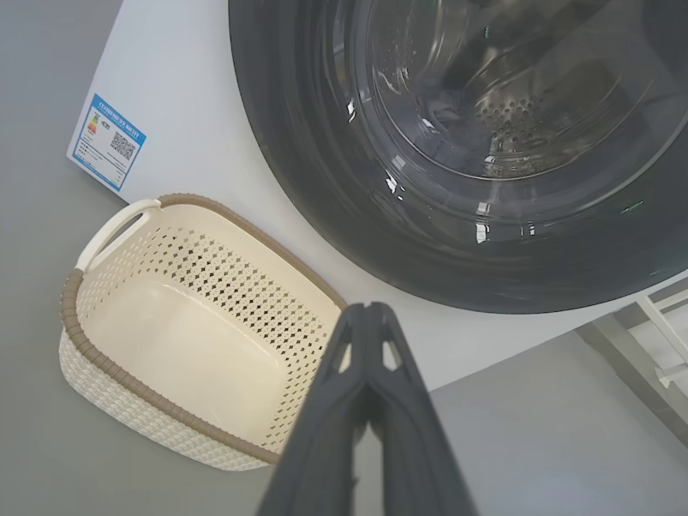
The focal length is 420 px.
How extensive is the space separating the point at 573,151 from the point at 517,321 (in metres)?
0.216

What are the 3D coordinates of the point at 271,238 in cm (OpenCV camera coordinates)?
(-8.6, -2.2, 51.9)

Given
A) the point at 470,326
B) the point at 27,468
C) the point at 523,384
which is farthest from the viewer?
the point at 523,384

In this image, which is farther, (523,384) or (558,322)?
(523,384)

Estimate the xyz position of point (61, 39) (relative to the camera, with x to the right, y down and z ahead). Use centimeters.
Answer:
(-41.6, -32.3, 62.5)

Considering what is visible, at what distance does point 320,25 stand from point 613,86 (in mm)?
256

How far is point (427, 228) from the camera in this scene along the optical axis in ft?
1.374

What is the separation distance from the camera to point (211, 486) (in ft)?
1.507

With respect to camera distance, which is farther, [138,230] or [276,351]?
[276,351]

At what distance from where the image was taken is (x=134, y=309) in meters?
0.517

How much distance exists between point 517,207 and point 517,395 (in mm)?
690

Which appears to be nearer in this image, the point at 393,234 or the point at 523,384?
the point at 393,234

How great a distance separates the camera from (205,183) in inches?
19.67

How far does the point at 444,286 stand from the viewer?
0.433 meters

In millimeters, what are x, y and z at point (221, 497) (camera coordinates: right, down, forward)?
(-127, 253, 460)

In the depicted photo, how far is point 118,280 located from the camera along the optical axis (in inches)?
19.46

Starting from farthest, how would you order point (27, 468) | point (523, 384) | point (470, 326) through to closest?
1. point (523, 384)
2. point (470, 326)
3. point (27, 468)

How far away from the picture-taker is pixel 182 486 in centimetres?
44.5

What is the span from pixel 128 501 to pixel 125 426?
69 millimetres

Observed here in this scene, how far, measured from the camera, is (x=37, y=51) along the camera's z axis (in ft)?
1.961

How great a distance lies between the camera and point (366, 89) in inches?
15.66

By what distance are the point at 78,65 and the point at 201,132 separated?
1.057 feet

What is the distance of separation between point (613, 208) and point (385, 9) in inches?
10.62
